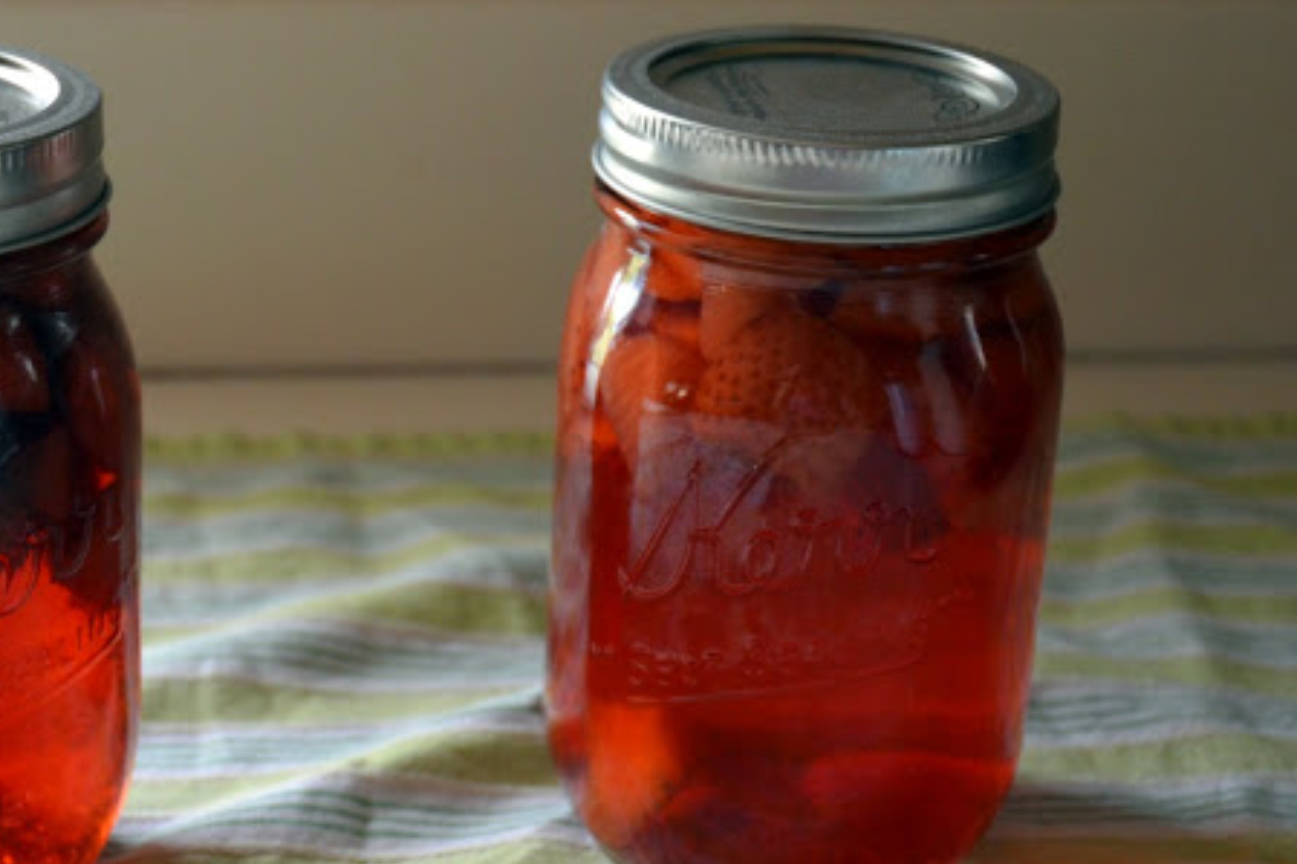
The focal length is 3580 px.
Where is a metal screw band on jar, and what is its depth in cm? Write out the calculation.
Pixel: (830, 137)
Opposite edges: (599, 119), (1050, 148)
Size in the image = √((1050 − 599)² + (148 − 119)²) = 452 px
True size ≈ 6.8 cm
Depth = focal length × true size ÷ size in the image = 3580 × 6.8 ÷ 452 = 53.9 cm
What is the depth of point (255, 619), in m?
0.673
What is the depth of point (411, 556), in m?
0.703
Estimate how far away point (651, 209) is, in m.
0.550
